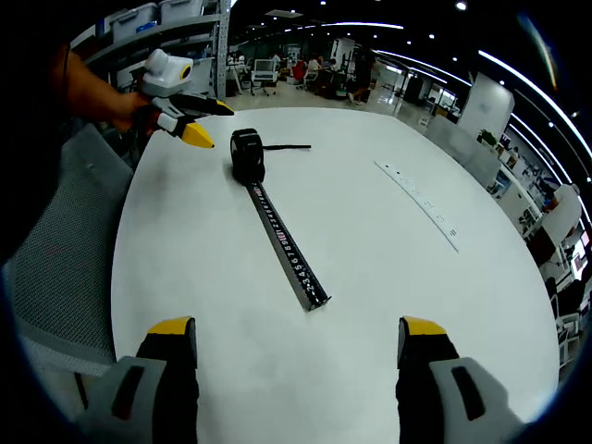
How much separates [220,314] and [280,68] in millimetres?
5983

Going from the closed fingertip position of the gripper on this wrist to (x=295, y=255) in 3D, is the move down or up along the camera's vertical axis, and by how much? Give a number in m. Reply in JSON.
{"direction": "up", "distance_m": 0.029}

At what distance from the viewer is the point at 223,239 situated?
0.26m

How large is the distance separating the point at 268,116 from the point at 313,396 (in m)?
0.72

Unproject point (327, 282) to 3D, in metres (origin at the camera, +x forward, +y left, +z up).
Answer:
(0.237, -0.038, -0.067)

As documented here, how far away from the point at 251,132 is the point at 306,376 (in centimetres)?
36.0

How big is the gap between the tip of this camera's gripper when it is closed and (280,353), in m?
0.09

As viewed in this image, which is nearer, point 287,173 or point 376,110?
point 287,173

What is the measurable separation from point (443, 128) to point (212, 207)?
1.11 meters

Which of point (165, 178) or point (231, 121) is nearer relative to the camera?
point (165, 178)

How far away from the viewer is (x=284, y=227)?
27.4 centimetres

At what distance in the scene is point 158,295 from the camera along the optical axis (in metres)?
0.19

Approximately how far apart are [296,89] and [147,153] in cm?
507.3

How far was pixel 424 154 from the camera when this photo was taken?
1.956ft

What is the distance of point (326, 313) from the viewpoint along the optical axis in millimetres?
212

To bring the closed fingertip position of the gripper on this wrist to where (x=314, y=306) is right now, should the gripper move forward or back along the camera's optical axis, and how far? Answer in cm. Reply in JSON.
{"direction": "forward", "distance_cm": 8.1}

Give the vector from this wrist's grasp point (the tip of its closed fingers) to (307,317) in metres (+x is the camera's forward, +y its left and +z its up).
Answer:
(0.080, -0.007, -0.038)

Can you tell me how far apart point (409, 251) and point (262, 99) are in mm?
3984

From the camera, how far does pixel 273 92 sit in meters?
3.63

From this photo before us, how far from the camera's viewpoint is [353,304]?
8.71 inches

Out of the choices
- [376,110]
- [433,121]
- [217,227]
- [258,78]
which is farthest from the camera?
[376,110]

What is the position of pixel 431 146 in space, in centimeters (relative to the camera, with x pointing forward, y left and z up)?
(71.0, -63.6, 39.3)

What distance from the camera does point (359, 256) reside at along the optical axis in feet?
0.88

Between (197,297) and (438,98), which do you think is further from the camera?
(438,98)

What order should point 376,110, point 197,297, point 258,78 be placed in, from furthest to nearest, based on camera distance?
point 376,110 → point 258,78 → point 197,297

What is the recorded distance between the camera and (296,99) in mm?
3374

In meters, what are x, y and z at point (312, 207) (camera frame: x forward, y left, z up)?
(0.319, -0.024, 0.035)
